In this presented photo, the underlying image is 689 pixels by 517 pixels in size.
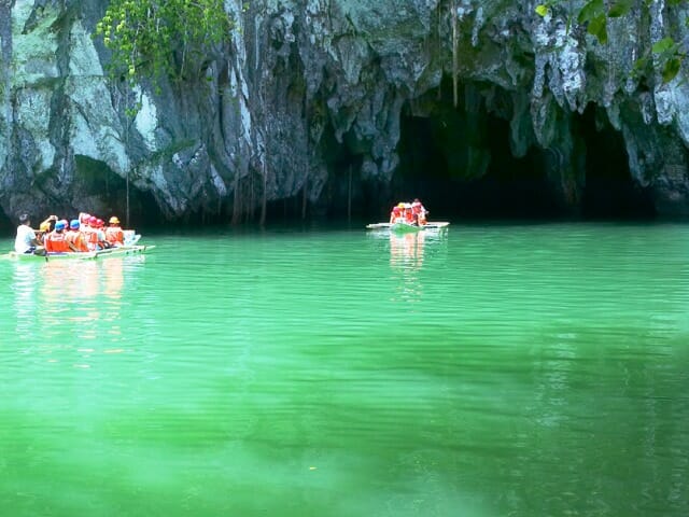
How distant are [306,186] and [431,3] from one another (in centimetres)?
895

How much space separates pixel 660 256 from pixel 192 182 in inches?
593

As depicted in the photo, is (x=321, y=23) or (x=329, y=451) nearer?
(x=329, y=451)

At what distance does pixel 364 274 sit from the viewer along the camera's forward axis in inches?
676

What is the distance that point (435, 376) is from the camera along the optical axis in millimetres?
8797

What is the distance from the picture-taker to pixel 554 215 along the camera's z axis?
35.6 m

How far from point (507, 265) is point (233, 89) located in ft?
47.3

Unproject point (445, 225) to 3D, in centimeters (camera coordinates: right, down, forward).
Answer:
(269, -88, 2820)

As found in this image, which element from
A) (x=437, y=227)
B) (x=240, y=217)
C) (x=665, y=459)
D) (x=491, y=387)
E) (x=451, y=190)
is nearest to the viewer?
(x=665, y=459)

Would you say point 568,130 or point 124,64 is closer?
point 124,64

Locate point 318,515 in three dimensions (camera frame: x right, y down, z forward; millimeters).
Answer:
(-139, 1348, 5543)

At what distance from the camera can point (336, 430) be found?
7.18m

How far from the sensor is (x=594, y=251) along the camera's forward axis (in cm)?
2127

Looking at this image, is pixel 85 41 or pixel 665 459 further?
pixel 85 41

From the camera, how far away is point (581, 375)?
29.1 ft

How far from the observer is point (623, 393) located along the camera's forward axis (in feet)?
26.8

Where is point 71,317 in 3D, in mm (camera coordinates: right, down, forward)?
(-3188, 685, 12328)

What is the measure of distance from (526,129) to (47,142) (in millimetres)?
15836

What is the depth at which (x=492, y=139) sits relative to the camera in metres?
41.2

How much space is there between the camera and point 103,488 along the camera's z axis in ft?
19.8

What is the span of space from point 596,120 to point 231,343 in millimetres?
26533

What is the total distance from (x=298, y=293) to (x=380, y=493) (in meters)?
8.86

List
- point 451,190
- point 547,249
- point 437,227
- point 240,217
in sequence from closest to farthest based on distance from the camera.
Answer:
1. point 547,249
2. point 437,227
3. point 240,217
4. point 451,190
